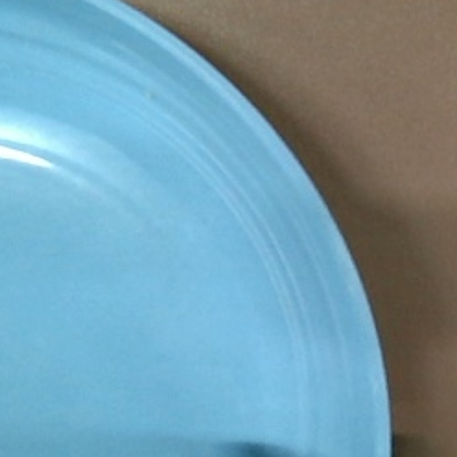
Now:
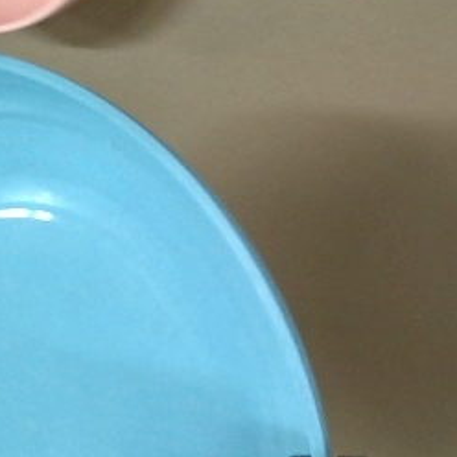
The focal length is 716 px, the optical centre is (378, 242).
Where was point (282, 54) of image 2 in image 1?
out of view
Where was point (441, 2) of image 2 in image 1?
out of view
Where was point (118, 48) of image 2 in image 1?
out of view
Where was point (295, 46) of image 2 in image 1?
out of view
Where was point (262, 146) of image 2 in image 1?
out of view
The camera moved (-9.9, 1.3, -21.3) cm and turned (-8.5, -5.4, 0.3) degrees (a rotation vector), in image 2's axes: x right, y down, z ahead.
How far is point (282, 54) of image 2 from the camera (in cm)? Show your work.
Match in image 1: out of view, so can't triangulate
Depth by eye ≈ 37.3 cm
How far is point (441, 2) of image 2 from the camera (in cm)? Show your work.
Match in image 1: out of view, so can't triangulate
Depth by eye ≈ 35.7 cm
